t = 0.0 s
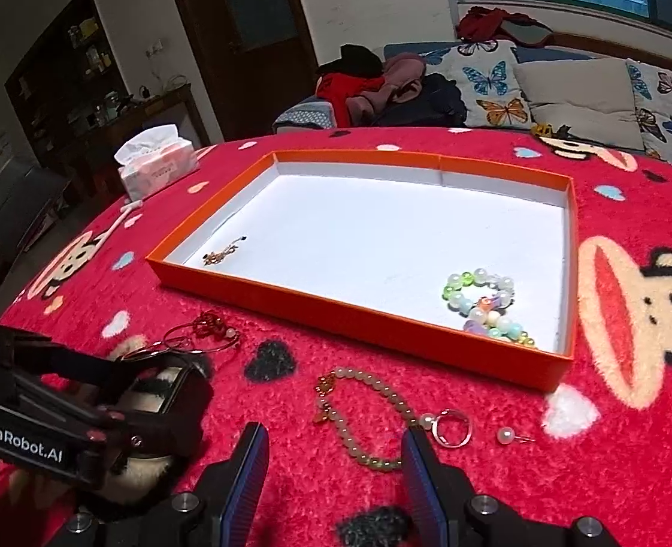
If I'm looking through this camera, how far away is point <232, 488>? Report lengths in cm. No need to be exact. 8
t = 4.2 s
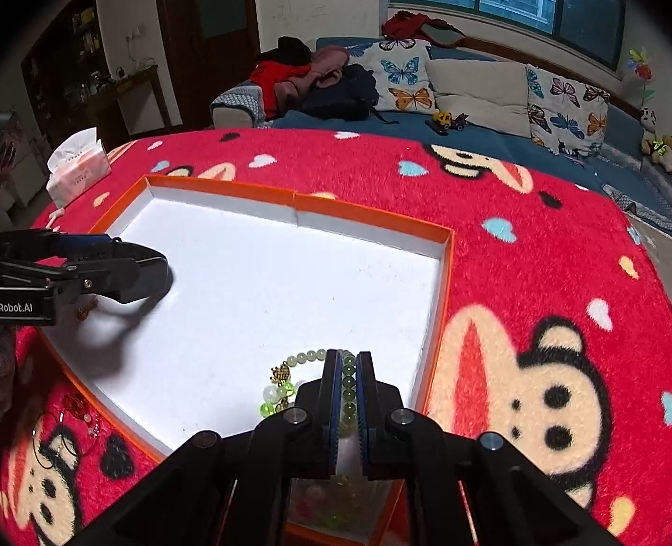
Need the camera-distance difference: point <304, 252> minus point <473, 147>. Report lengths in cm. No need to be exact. -83
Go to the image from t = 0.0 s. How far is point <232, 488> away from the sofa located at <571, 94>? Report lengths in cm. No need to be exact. 183
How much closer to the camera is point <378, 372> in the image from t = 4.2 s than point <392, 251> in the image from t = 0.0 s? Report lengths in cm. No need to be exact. 11
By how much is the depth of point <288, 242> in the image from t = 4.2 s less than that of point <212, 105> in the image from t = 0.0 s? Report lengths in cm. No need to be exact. 214
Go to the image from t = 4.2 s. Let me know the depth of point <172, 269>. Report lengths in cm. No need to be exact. 20
